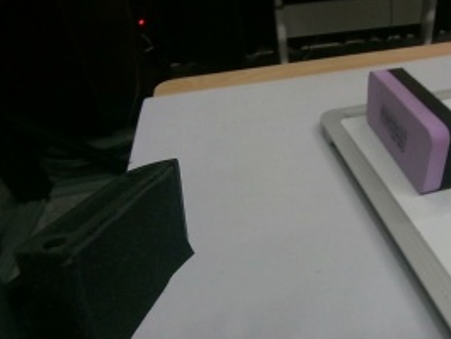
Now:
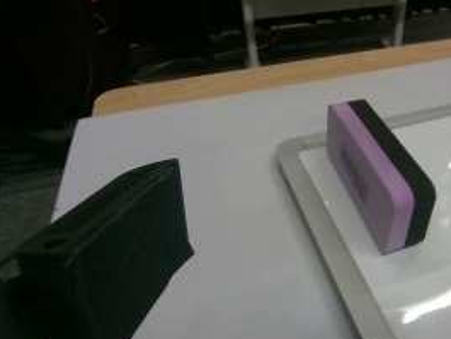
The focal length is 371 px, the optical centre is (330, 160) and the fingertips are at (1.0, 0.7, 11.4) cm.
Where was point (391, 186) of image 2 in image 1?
[429, 124]
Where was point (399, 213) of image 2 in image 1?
[436, 148]
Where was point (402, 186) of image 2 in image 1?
[439, 125]
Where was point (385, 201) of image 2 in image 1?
[423, 140]
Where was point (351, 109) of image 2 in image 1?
[391, 75]
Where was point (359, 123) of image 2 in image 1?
[399, 84]
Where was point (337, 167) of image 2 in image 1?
[377, 129]
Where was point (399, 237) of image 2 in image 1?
[435, 177]
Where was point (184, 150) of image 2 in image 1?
[236, 123]
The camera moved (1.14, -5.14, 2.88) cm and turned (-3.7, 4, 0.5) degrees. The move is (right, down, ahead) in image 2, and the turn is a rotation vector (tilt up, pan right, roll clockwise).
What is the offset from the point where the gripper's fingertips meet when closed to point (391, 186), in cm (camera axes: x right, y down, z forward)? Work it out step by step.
In image 1: (429, 124)
Lens distortion: small
With the camera's turn undone = (429, 124) rotated by (3.7, -4, -0.5) degrees = (402, 100)
Disparity in y = 100 - 186 = -86 px
Pixels from centre = 100 - 160 = -60 px
Depth = (focal length * move down - pixels from centre * move ahead) / disparity = (371 * (-5.14) - (-60) * 2.88) / (-86) = (-1906.94 - (-172.8)) / (-86) = -1734.14 / (-86) = 20.2 cm
Right of the camera = (x - centre x) * depth / focal length = (391 - 330) * 20.2 / 371 = 3.3 cm
Down from the camera = (y - centre y) * depth / focal length = (186 - 160) * 20.2 / 371 = 1.4 cm
From the fingertips = (right, down, depth) - fingertips = (3.3, 1.4, 20.2) - (1.0, 0.7, 11.4) = (2.3, 0.7, 8.8) cm
Between the fingers? no
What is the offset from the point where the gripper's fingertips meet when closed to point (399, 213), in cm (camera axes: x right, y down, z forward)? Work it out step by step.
In image 1: (436, 148)
Lens distortion: small
With the camera's turn undone = (436, 148) rotated by (3.7, -4, -0.5) degrees = (409, 124)
Disparity in y = 124 - 213 = -89 px
Pixels from centre = 124 - 160 = -36 px
Depth = (focal length * move down - pixels from centre * move ahead) / disparity = (371 * (-5.14) - (-36) * 2.88) / (-89) = (-1906.94 - (-103.68)) / (-89) = -1803.26 / (-89) = 20.3 cm
Right of the camera = (x - centre x) * depth / focal length = (399 - 330) * 20.3 / 371 = 3.8 cm
Down from the camera = (y - centre y) * depth / focal length = (213 - 160) * 20.3 / 371 = 2.9 cm
From the fingertips = (right, down, depth) - fingertips = (3.8, 2.9, 20.3) - (1.0, 0.7, 11.4) = (2.8, 2.2, 8.9) cm
Between the fingers? no
